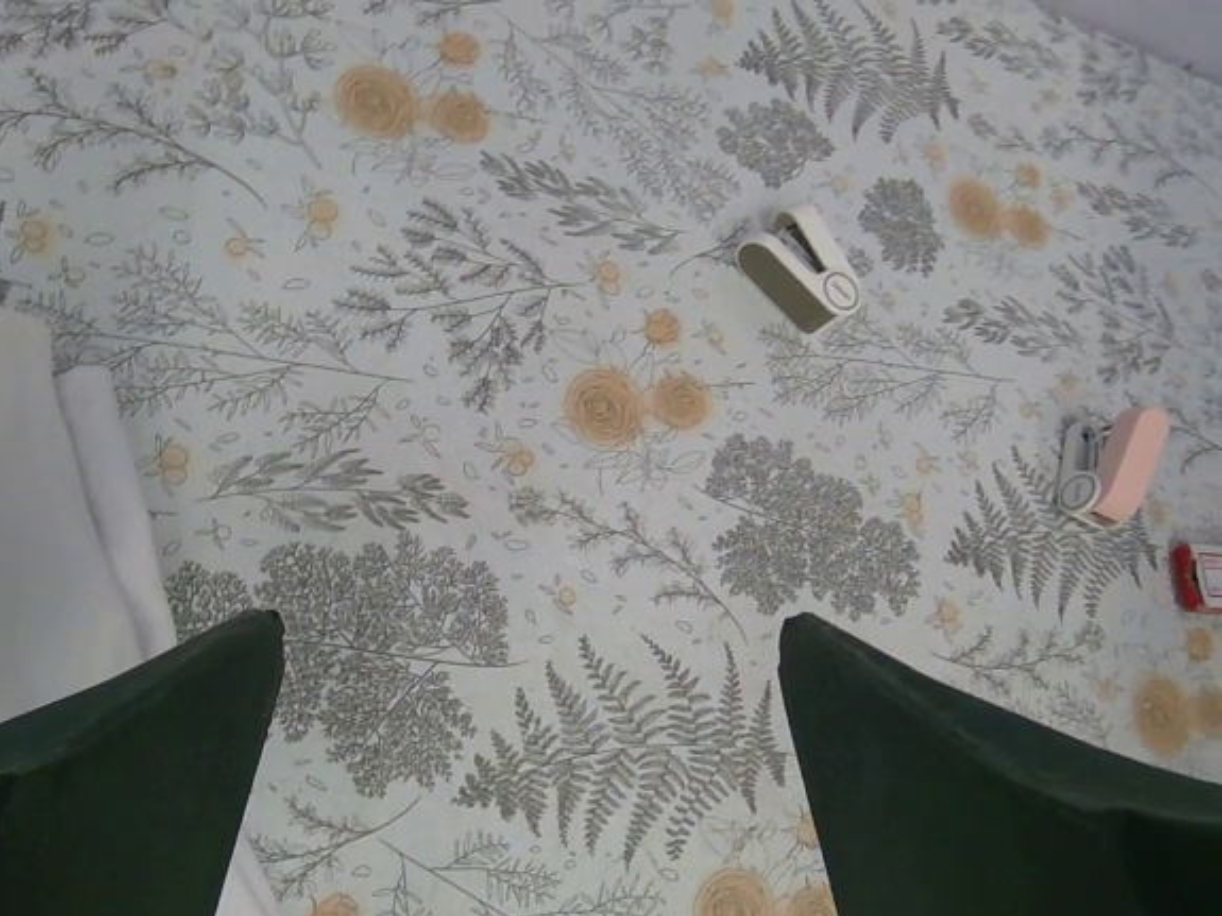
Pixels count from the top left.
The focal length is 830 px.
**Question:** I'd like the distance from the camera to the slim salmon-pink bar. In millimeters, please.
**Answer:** 442

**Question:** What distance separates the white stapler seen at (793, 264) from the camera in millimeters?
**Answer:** 412

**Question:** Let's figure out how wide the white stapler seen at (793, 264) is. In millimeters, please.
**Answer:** 44

